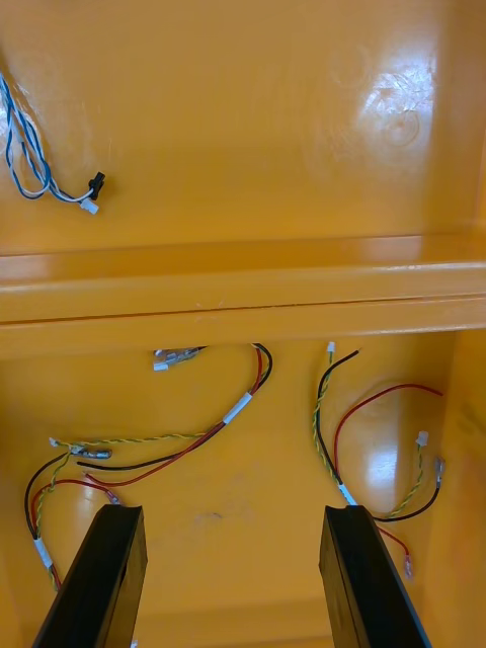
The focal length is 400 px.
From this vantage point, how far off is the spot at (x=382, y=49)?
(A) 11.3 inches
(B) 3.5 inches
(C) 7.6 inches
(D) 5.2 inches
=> C
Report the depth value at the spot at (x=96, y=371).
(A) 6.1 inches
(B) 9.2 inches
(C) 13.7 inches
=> B
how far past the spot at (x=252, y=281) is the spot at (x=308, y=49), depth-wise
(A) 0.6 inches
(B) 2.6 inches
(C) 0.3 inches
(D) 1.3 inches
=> D
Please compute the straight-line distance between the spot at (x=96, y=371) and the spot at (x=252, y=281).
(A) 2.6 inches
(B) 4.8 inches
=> B
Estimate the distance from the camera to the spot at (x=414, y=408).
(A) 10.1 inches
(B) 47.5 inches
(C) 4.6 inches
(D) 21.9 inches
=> A
